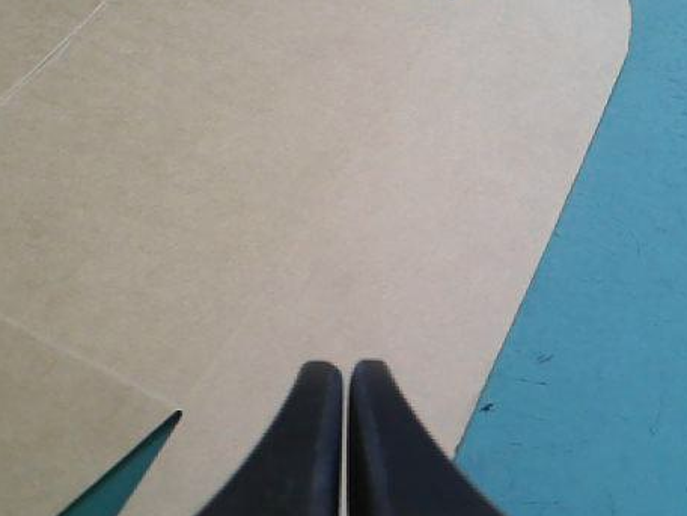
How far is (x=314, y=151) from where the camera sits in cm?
36.6

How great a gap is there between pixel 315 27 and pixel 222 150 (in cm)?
10.2

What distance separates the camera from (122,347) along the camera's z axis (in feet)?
1.001

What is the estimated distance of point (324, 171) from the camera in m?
0.359

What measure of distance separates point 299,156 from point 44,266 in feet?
0.417

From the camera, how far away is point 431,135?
1.224ft

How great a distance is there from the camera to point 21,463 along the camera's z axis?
0.913 ft

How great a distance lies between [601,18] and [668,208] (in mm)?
135

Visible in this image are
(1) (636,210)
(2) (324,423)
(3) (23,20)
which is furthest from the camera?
(3) (23,20)

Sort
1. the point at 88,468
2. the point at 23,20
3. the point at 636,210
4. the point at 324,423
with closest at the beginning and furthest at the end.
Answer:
the point at 324,423
the point at 88,468
the point at 636,210
the point at 23,20

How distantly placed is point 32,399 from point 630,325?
244 millimetres

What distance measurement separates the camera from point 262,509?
0.079 metres

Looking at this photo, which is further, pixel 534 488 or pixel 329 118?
pixel 329 118

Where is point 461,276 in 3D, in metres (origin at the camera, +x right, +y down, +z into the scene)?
(0.052, 0.008, 0.328)

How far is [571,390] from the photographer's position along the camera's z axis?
0.302 metres

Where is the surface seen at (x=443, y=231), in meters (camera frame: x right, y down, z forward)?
(0.046, -0.012, 0.341)

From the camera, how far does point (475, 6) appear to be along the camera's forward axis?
1.403ft

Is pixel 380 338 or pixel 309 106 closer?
pixel 380 338

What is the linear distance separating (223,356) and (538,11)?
0.893ft

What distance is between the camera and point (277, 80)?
39.2 centimetres

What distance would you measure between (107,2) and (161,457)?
27.1 cm

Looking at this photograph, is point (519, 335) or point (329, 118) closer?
point (519, 335)

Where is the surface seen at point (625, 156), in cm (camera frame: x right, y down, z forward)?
(13.9, -5.0, 36.9)
